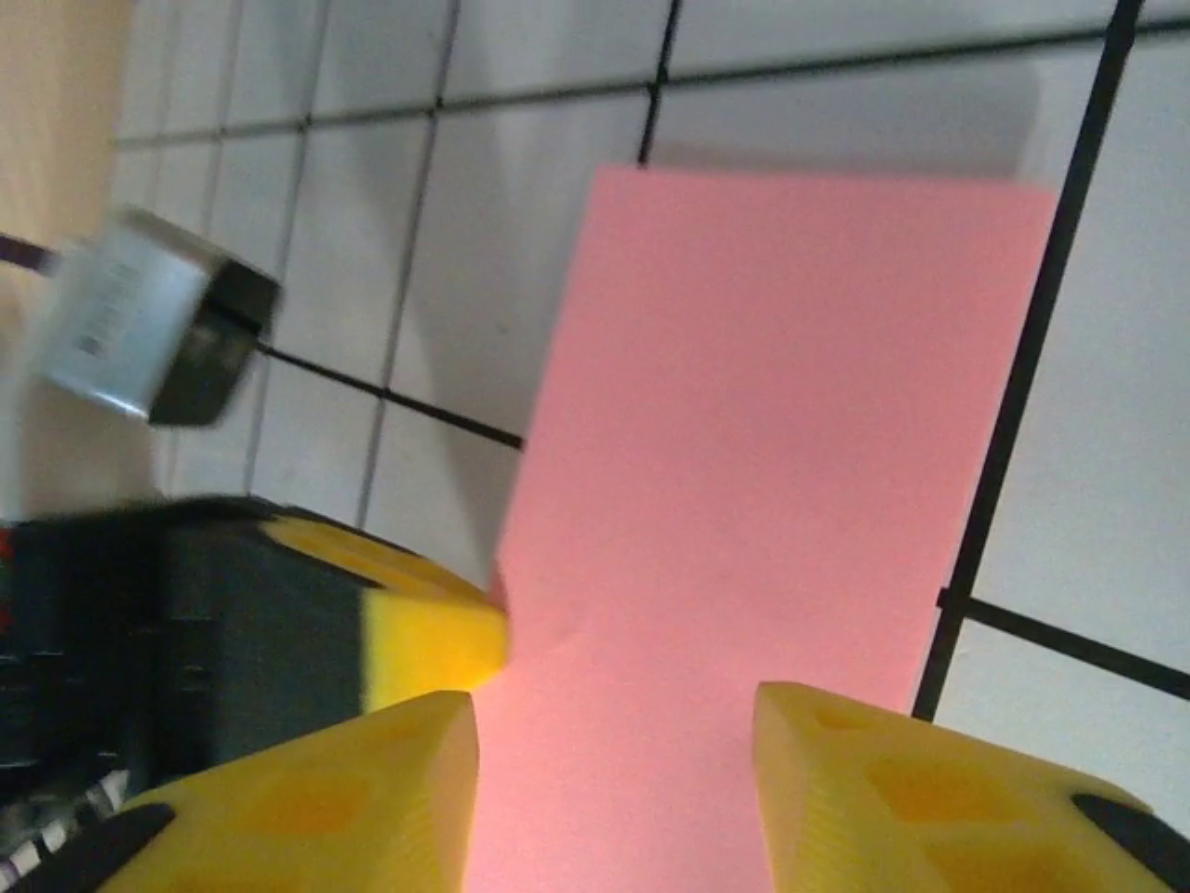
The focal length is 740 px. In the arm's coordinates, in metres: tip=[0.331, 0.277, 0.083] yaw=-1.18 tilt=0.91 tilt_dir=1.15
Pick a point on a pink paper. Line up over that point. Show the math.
Pink paper: pixel (783, 348)
Where the gripper would land: (849, 661)
Offset right in the picture ≈ -0.009 m
Offset up in the picture ≈ 0.065 m
Picture right, in the arm's axes = (cos(yaw), sin(yaw)) = (cos(-1.18), sin(-1.18)) = (0.381, -0.925)
Picture up, in the arm's axes = (-sin(yaw), cos(yaw)) = (0.925, 0.381)
Move = offset right * picture right + offset up * picture up = -0.009 * (0.381, -0.925) + 0.065 * (0.925, 0.381) = (0.057, 0.033) m
Target = tip + move = (0.331, 0.277) + (0.057, 0.033) = (0.388, 0.310) m
Length of the move = sqrt(0.057^2 + 0.033^2) = 0.066 m
Lined up to begin with (within 0.02 m)? 0.066 >= 0.02, so no
